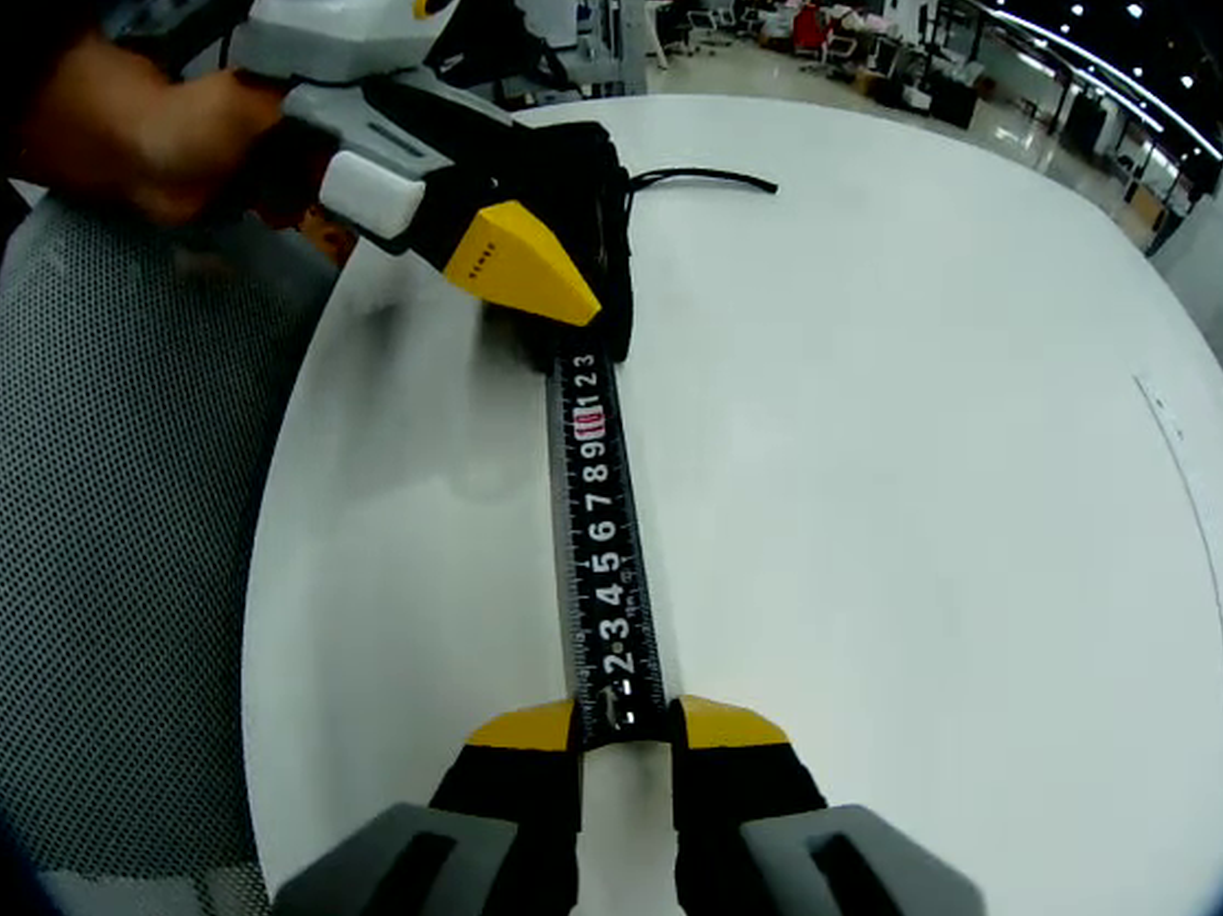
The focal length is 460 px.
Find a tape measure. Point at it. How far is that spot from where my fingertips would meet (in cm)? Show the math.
Where the fingertips would meet: pixel (642, 694), depth ≈ 12.5 cm
Tape measure: pixel (606, 603), depth ≈ 12.5 cm
Forward = object depth − fingertip depth = 12.5 − 12.5 = 0.0 cm
Right of the fingertips ≈ -1.0 cm
Down from the fingertips ≈ -2.8 cm
Total distance = √(forward² + right² + down²) = √(0.0² + (-1.0)² + (-2.8)²) = 3.0 cm
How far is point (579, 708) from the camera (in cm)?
10.4
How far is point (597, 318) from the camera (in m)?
0.163
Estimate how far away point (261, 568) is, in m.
0.149
